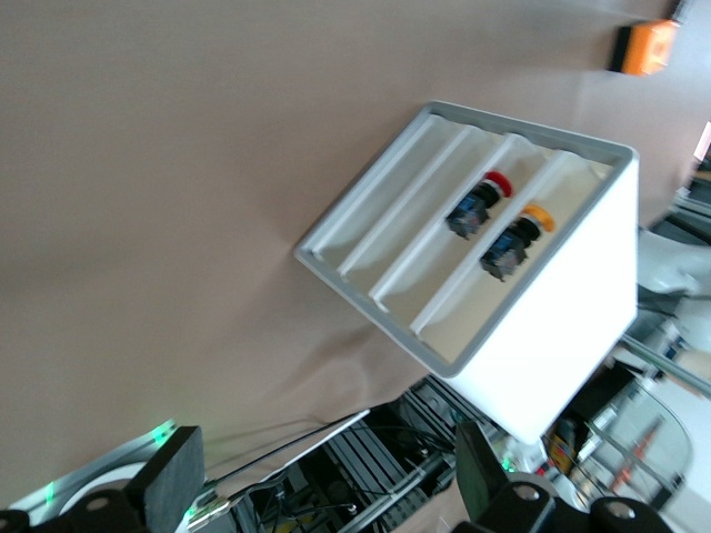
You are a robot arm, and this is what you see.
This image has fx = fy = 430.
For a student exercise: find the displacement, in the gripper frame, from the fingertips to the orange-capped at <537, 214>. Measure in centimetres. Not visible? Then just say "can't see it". 18.9 right / 9.5 up / 27.8 forward
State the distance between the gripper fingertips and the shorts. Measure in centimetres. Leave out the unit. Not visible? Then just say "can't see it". can't see it
